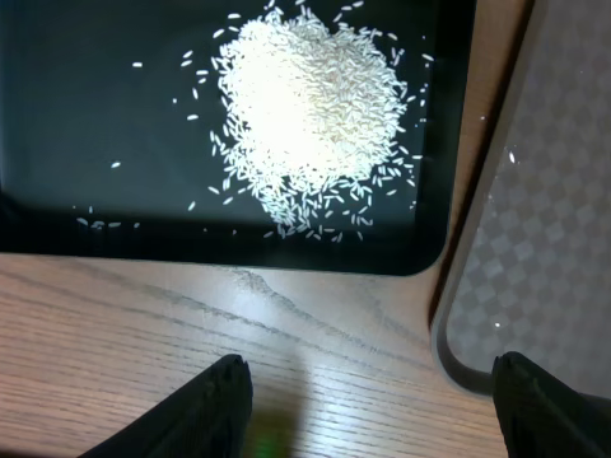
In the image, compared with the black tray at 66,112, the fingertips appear lower.
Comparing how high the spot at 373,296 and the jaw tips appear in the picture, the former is higher.
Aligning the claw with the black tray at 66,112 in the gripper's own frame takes 6.8in left and 1.1in up.
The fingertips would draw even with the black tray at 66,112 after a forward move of 6.8in.
